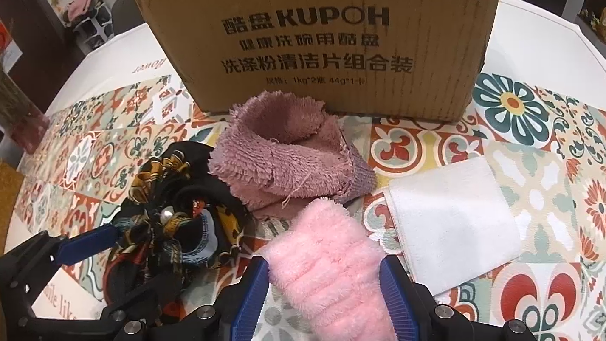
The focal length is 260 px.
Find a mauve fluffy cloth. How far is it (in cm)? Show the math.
Location: (283, 148)
Endpoints: (245, 103), (311, 200)
Size in the image = √((311 − 245)² + (200 − 103)²) = 117 px
Actual size ≈ 6.0 cm
Depth = focal length × actual size / size in the image = 260 × 6.0 / 117 = 13.3 cm
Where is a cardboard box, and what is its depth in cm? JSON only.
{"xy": [363, 12], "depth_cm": 11.5}
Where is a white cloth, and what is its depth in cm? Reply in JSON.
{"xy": [455, 225], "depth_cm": 14.8}
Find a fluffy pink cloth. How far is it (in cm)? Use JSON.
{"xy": [323, 263], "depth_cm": 11.8}
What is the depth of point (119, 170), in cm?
22.4
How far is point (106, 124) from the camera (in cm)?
27.3
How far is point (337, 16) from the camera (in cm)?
12.1
